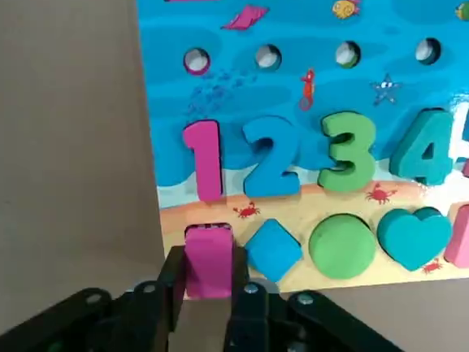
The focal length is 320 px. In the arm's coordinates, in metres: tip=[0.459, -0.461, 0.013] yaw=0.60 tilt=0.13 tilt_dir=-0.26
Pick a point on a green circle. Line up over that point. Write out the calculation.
Green circle: pixel (340, 245)
Going straight down, the gripper lands at: (209, 263)
Error right in the image ~ 0.069 m
Error up in the image ~ 0.004 m
Image right, in the arm's axes = (cos(yaw), sin(yaw)) = (cos(0.60), sin(0.60)) = (0.825, 0.565)
Image up, in the arm's axes = (-sin(yaw), cos(yaw)) = (-0.565, 0.825)
Move = error right * image right + error up * image up = 0.069 * (0.825, 0.565) + 0.004 * (-0.565, 0.825) = (0.055, 0.042) m
New position = tip + move = (0.459, -0.461) + (0.055, 0.042) = (0.514, -0.419) m
Length of the move = sqrt(0.055**2 + 0.042**2) = 0.069 m
Lined up before moving (within 0.02 m)? 0.069 >= 0.02, so no
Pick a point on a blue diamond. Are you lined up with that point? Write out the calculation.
Blue diamond: pixel (273, 248)
Going straight down, the gripper lands at: (209, 263)
Error right in the image ~ 0.032 m
Error up in the image ~ 0.003 m
Image right, in the arm's axes = (cos(yaw), sin(yaw)) = (cos(0.60), sin(0.60)) = (0.825, 0.565)
Image up, in the arm's axes = (-sin(yaw), cos(yaw)) = (-0.565, 0.825)
Move = error right * image right + error up * image up = 0.032 * (0.825, 0.565) + 0.003 * (-0.565, 0.825) = (0.025, 0.021) m
New position = tip + move = (0.459, -0.461) + (0.025, 0.021) = (0.484, -0.440) m
Length of the move = sqrt(0.025**2 + 0.021**2) = 0.033 m
Lined up (within 0.02 m)? 0.033 >= 0.02, so no
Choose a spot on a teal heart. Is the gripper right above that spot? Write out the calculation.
Teal heart: pixel (412, 237)
Going straight down, the gripper lands at: (209, 263)
Error right in the image ~ 0.107 m
Error up in the image ~ 0.006 m
Image right, in the arm's axes = (cos(yaw), sin(yaw)) = (cos(0.60), sin(0.60)) = (0.825, 0.565)
Image up, in the arm's axes = (-sin(yaw), cos(yaw)) = (-0.565, 0.825)
Move = error right * image right + error up * image up = 0.107 * (0.825, 0.565) + 0.006 * (-0.565, 0.825) = (0.085, 0.065) m
New position = tip + move = (0.459, -0.461) + (0.085, 0.065) = (0.544, -0.396) m
Length of the move = sqrt(0.085**2 + 0.065**2) = 0.107 m
Lined up (within 0.02 m)? 0.107 >= 0.02, so no
